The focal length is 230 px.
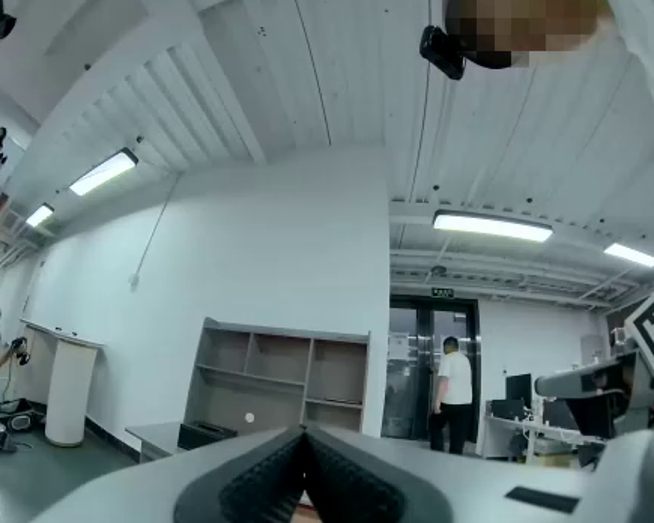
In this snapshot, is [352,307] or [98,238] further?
[98,238]

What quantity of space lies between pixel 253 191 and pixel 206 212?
43.5 centimetres

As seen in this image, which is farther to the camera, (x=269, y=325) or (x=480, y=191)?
(x=480, y=191)

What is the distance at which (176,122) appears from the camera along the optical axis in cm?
169.3

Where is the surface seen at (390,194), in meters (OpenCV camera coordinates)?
(0.637, -0.686, 2.318)

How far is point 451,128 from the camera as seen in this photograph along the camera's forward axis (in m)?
1.657

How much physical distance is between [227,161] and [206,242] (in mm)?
979

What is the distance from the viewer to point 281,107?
5.350 feet

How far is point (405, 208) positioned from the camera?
7.563ft

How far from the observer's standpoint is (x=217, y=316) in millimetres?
1270

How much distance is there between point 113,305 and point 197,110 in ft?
6.060

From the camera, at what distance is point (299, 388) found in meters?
0.982

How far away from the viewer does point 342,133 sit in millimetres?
1809

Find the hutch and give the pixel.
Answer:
(280, 376)

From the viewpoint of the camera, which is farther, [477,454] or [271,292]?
[477,454]

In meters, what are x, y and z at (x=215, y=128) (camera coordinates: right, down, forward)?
(-0.919, -1.202, 1.774)

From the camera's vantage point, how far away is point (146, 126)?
1.678 meters

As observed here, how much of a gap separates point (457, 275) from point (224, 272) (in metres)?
3.240
